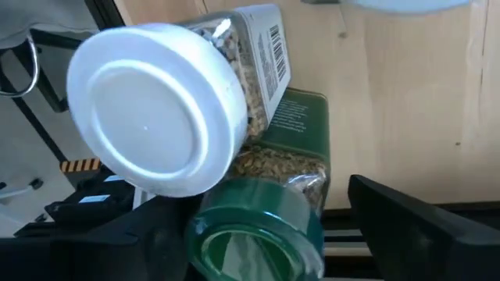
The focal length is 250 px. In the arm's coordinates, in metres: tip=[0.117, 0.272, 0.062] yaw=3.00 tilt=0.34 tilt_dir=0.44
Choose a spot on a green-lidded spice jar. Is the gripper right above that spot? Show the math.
Green-lidded spice jar: pixel (262, 226)
Where the gripper would land: (279, 183)
Offset right in the image ~ 0.003 m
Offset up in the image ~ 0.016 m (measured in the arm's xy plane; from this camera angle, the point appears below the landing spot)
Image right, in the arm's axes = (cos(yaw), sin(yaw)) = (cos(3.00), sin(3.00)) = (-0.990, 0.141)
Image up, in the arm's axes = (-sin(yaw), cos(yaw)) = (-0.141, -0.990)
Move = offset right * image right + offset up * image up = 0.003 * (-0.990, 0.141) + 0.016 * (-0.141, -0.990) = (-0.005, -0.015) m
Goal = tip + move = (0.117, 0.272) + (-0.005, -0.015) = (0.112, 0.257) m
Length of the move = sqrt((-0.005)**2 + (-0.015)**2) = 0.016 m
Lined up (within 0.02 m)? 0.016 < 0.02, so yes
